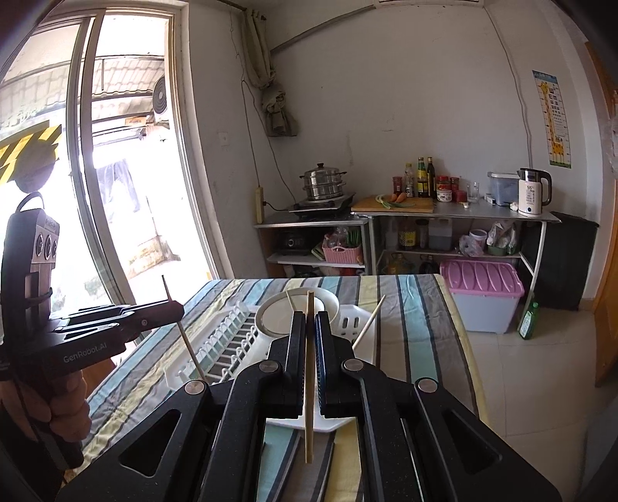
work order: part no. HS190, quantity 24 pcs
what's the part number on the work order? the part number is HS190.
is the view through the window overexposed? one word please yes
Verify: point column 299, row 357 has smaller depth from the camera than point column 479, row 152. yes
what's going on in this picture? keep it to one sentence a black gripper holds a thin wooden stick over a table with a striped cloth and white dishware, with kitchen shelves along the wall behind and a hand holding another black device on the left.
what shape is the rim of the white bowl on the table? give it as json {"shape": "round"}
